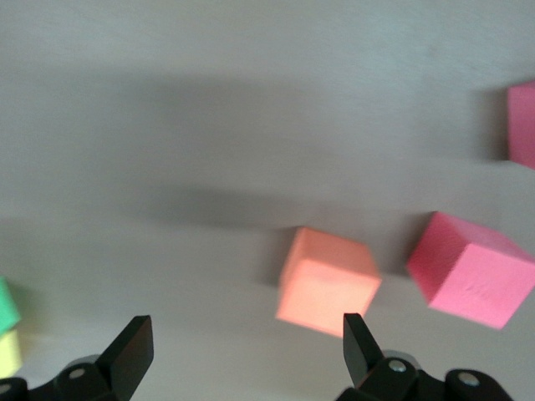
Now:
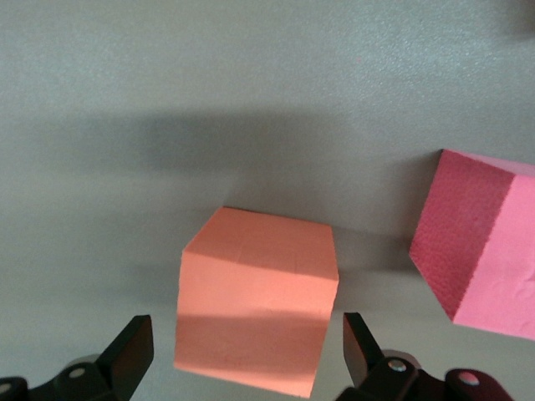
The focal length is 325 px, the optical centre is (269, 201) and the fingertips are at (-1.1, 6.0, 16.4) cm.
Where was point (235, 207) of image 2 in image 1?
[312, 228]
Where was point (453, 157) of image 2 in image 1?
[441, 217]
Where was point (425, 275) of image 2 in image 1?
[416, 279]
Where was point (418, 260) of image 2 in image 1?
[413, 270]
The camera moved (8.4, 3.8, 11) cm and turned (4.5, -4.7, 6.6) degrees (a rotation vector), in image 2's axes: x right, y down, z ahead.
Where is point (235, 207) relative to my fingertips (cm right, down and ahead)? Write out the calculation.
In image 1: (312, 228)
Lens distortion: small
Corrected for the turn = (312, 228) rotated by (-4.5, 4.7, -6.6) degrees = (344, 248)
Shift in x = 344 - 235 = 109 px
Pixels from centre = 344 - 269 = 75 px
Depth = (focal length * move right - pixels from centre * move ahead) / shift = (325 * 8.4 - 75 * 11) / 109 = (2730 - 825) / 109 = 1905 / 109 = 17.5 cm
Right of the camera = (x - centre x) * depth / focal length = (235 - 269) * 17.5 / 325 = -1.8 cm
Down from the camera = (y - centre y) * depth / focal length = (207 - 201) * 17.5 / 325 = 0.3 cm
Offset = (right, down, depth) - fingertips = (-1.8, 0.3, 17.5) - (-1.1, 6.0, 16.4) = (-0.7, -5.7, 1.1) cm
Between the fingers? no
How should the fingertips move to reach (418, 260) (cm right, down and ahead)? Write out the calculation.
In image 1: (413, 270)
Lens distortion: small
Corrected for the turn = (413, 270) rotated by (-4.5, 4.7, -6.6) degrees = (458, 281)
Shift in x = 458 - 418 = 40 px
Pixels from centre = 458 - 269 = 189 px
Depth = (focal length * move right - pixels from centre * move ahead) / shift = (325 * 8.4 - 189 * 11) / 40 = (2730 - 2079) / 40 = 651 / 40 = 16.3 cm
Right of the camera = (x - centre x) * depth / focal length = (418 - 269) * 16.3 / 325 = 7.5 cm
Down from the camera = (y - centre y) * depth / focal length = (260 - 201) * 16.3 / 325 = 3.0 cm
Offset = (right, down, depth) - fingertips = (7.5, 3.0, 16.3) - (-1.1, 6.0, 16.4) = (8.6, -3.0, -0.1) cm
Between the fingers? no
